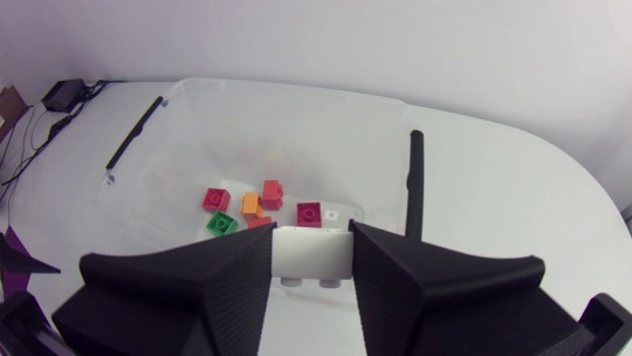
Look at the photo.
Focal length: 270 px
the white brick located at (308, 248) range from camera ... 3.7 in.
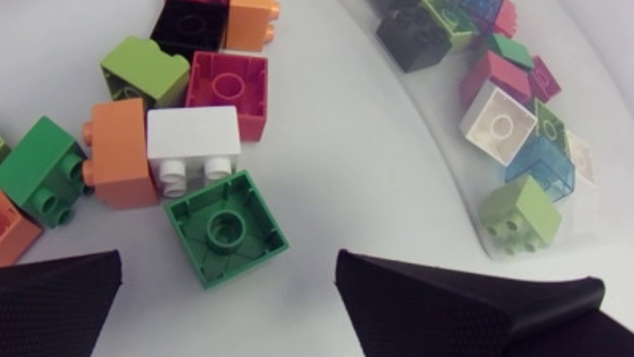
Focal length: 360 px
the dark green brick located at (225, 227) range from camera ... 4.8 in.
